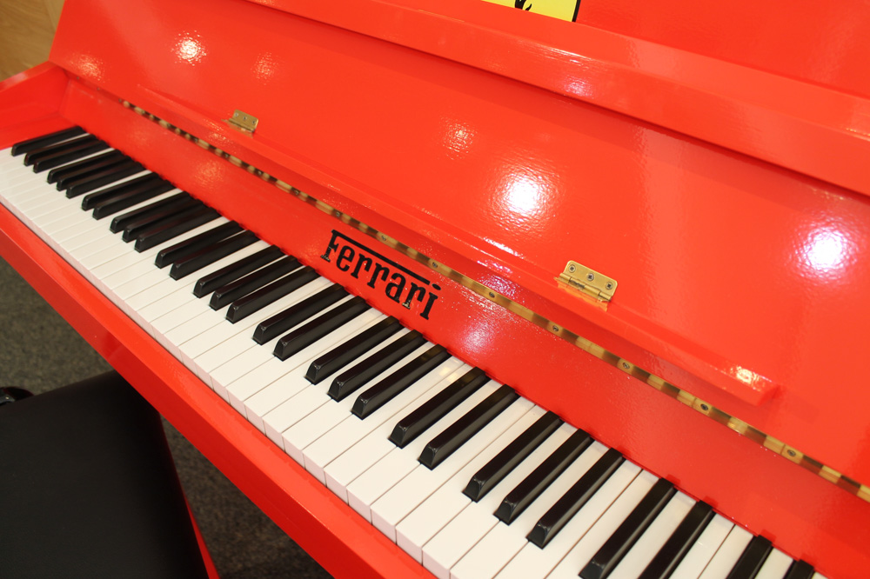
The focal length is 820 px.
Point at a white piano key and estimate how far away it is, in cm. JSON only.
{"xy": [272, 396], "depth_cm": 63.0}
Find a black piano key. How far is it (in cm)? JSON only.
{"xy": [437, 407], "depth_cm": 62.2}
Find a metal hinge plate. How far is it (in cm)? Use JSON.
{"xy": [588, 281], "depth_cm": 58.8}
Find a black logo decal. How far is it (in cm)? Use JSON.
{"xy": [381, 273], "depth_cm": 70.6}
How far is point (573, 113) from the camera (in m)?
0.604
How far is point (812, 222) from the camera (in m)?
0.525
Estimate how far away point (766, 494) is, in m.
0.546
